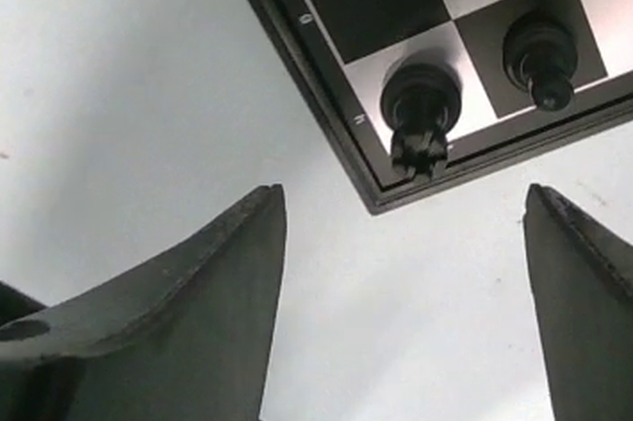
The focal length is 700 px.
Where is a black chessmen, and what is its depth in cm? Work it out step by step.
Location: (423, 91)
Endpoints: (386, 123), (455, 123)
Size in the image = 455 − 386 = 69 px
Physical size ≈ 2.0 cm
Depth = focal length × physical size / size in the image = 700 × 2.0 / 69 = 20.3 cm
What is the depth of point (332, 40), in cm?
20.4
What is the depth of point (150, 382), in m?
0.07
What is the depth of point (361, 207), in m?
0.25
